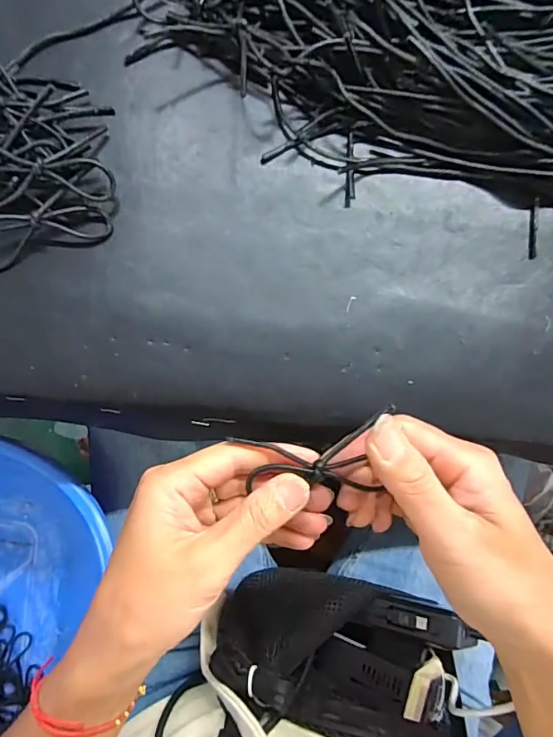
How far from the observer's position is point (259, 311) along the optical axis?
0.276 meters

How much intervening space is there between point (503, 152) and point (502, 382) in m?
0.132

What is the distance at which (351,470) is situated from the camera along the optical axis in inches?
9.06

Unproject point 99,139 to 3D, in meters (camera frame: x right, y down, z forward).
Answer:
(-0.098, -0.126, 0.269)

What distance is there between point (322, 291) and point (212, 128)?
0.113 metres

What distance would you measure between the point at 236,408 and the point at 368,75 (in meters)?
0.195

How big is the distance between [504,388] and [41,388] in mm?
269

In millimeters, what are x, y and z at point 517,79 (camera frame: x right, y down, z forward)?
(129, -154, 281)

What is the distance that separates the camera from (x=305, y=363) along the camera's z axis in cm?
27.9

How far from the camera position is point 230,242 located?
10.98 inches

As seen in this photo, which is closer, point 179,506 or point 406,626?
point 179,506

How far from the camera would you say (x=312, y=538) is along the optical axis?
22.9cm

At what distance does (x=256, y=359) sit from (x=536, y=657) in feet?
0.629

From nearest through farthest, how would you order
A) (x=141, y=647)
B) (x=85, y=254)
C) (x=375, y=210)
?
(x=141, y=647), (x=85, y=254), (x=375, y=210)

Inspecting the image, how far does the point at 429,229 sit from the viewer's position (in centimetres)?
29.7

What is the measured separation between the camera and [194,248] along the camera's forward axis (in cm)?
27.5

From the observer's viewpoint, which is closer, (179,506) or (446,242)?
(179,506)

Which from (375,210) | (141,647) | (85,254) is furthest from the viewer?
(375,210)

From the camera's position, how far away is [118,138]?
0.895 ft

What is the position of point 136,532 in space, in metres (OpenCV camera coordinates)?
(-0.061, 0.071, 0.196)

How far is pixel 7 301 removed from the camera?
0.851ft

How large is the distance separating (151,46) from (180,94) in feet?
0.095
